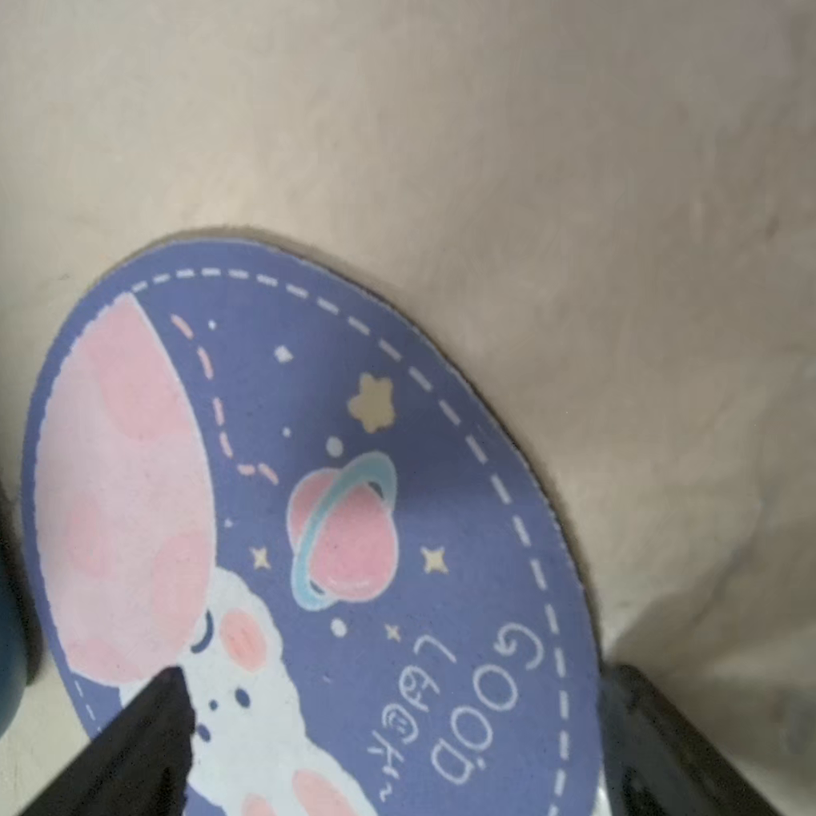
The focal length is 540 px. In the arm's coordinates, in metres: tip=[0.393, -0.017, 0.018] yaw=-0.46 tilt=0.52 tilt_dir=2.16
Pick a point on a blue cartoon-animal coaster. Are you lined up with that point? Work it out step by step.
Blue cartoon-animal coaster: at (291, 527)
Where the gripper would land: (419, 677)
Gap right in the image ≈ -0.028 m
Gap up in the image ≈ 0.023 m
Image right, in the arm's axes = (cos(yaw), sin(yaw)) = (cos(-0.46), sin(-0.46)) = (0.896, -0.444)
Image up, in the arm's axes = (-sin(yaw), cos(yaw)) = (0.444, 0.896)
Move = gap right × image right + gap up × image up = -0.028 × (0.896, -0.444) + 0.023 × (0.444, 0.896) = (-0.015, 0.033) m
Goal = tip + move = (0.393, -0.017) + (-0.015, 0.033) = (0.378, 0.016) m
Length of the move = √((-0.015)² + 0.033²) = 0.036 m
Lined up (within 0.02 m)? 0.036 ≥ 0.02, so no
